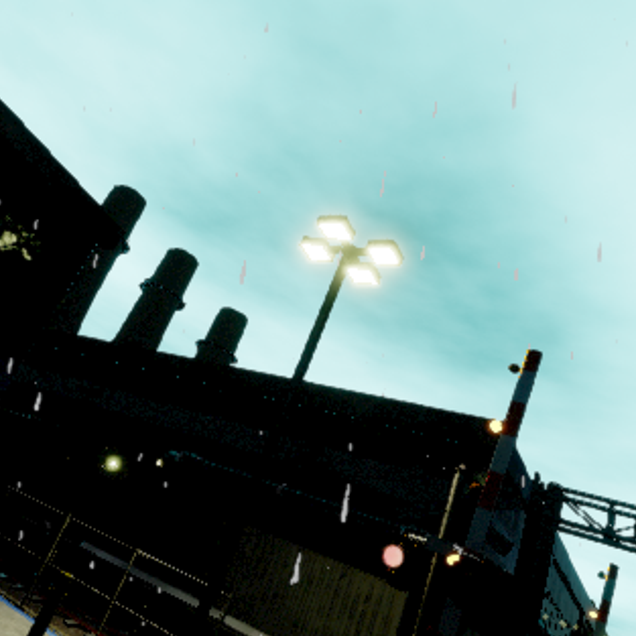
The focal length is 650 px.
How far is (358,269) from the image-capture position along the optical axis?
16.1 m

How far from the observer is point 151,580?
67.5 feet

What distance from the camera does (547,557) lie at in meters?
20.5

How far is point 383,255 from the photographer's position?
597 inches

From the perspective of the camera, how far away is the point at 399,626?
17.5 m

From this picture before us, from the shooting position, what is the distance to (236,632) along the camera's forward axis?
18.7 meters

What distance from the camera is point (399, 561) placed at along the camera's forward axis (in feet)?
35.8

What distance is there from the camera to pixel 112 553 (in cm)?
2177

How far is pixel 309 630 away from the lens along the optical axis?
1830 cm
